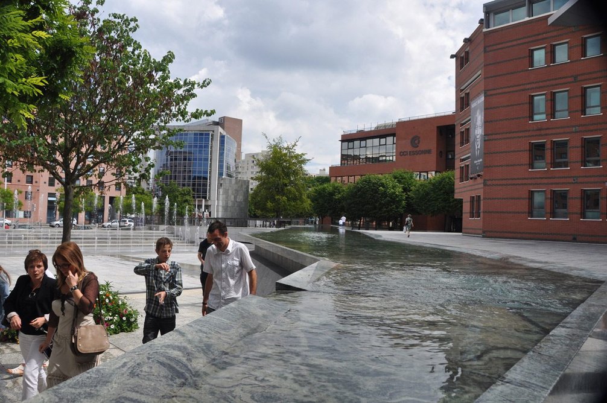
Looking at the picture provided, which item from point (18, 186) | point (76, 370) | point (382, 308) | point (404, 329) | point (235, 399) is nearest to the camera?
point (235, 399)

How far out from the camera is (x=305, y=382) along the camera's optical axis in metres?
3.25

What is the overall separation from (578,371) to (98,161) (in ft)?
28.4

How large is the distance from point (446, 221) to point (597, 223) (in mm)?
33682

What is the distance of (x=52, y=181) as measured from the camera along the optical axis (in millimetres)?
77750

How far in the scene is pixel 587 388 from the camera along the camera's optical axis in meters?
3.29

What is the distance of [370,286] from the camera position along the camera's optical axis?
26.0ft

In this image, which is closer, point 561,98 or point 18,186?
point 561,98

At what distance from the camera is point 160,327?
513 cm

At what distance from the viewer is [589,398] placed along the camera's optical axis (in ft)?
10.3

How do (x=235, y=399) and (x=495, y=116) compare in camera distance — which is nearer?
(x=235, y=399)

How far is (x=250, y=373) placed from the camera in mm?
3461

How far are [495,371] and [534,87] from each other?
30.3m

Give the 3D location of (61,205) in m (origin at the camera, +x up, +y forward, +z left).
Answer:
(-0.46, 54.88, 28.46)

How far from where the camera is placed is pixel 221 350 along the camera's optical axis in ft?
13.3

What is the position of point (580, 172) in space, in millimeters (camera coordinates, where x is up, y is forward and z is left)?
(1681, 27328, -16228)

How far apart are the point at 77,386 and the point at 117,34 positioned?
8.14 metres

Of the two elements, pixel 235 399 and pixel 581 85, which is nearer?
pixel 235 399

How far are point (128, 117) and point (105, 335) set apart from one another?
6312 millimetres

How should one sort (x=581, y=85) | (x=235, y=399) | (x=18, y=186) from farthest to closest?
(x=18, y=186) → (x=581, y=85) → (x=235, y=399)

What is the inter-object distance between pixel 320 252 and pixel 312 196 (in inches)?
2412

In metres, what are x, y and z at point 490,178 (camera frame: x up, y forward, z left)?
(1.57, 31.53, -12.68)

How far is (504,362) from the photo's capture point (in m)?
3.74
